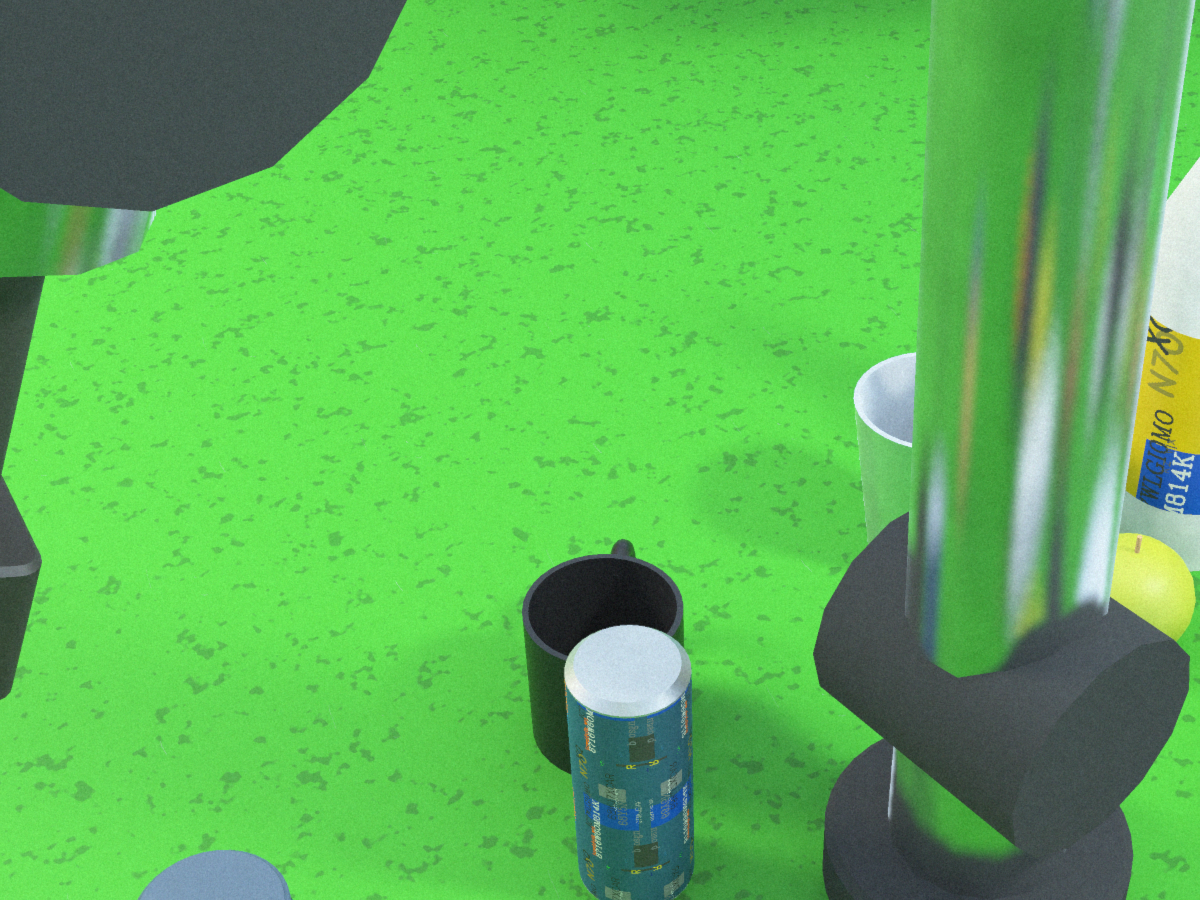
the can at (631, 762) distance from viewpoint	773 millimeters
viewer distance to the point at (712, 75)	1459 millimeters
less depth (the point at (333, 779) vs the point at (231, 55))	the point at (231, 55)
further back: the point at (1118, 42) or the point at (301, 675)	the point at (301, 675)
direct distance the can at (631, 762)–the point at (1100, 734)	189 millimeters
the point at (1100, 734) depth from viewpoint	719 millimeters
